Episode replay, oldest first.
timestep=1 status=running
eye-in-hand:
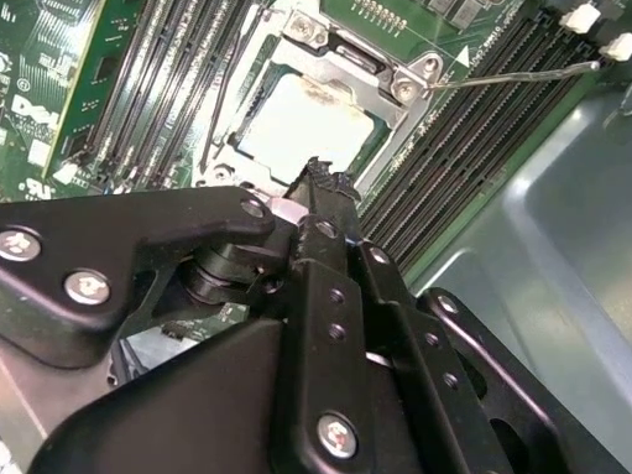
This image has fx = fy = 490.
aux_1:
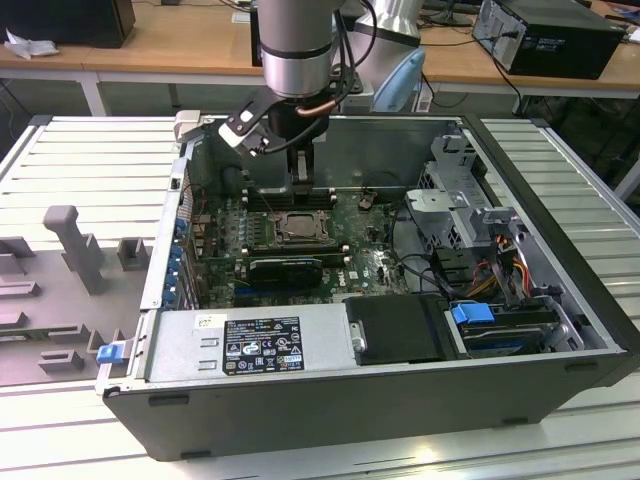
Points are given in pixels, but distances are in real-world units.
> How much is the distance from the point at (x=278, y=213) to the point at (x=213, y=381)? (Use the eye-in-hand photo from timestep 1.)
Estimated: 6.6 centimetres.
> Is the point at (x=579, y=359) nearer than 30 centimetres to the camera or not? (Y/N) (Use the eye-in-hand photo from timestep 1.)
Y.
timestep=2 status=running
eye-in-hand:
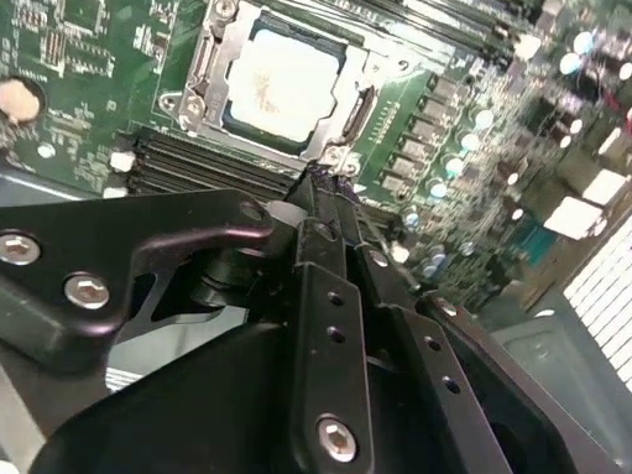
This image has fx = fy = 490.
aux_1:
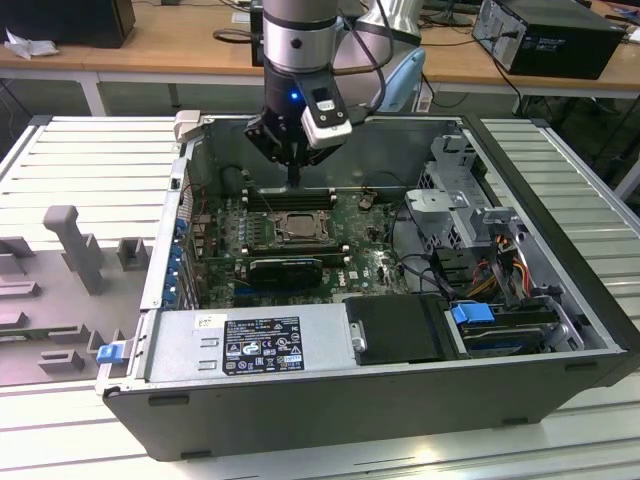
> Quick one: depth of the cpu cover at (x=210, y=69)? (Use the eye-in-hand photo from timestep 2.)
I'd estimate 21.2 centimetres.
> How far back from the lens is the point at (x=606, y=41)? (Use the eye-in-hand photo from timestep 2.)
Close to 21.8 centimetres.
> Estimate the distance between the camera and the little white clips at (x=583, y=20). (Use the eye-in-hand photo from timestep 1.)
That's 16.8 centimetres.
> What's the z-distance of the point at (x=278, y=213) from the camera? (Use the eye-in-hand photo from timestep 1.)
13.0 centimetres, roughly.
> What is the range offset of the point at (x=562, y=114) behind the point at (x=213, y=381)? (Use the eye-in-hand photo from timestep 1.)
It's 13.7 centimetres deeper.
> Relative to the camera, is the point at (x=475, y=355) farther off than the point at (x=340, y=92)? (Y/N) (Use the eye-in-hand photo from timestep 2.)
N.
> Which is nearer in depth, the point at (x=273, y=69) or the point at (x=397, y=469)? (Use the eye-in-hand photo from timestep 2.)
The point at (x=397, y=469), I think.
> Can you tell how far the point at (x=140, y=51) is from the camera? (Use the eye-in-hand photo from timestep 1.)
It's 18.1 centimetres away.
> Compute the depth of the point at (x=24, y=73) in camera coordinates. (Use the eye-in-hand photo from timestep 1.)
The point at (x=24, y=73) sits about 18.6 centimetres away.
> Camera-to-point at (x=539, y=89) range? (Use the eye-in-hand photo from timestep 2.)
22.9 centimetres, roughly.
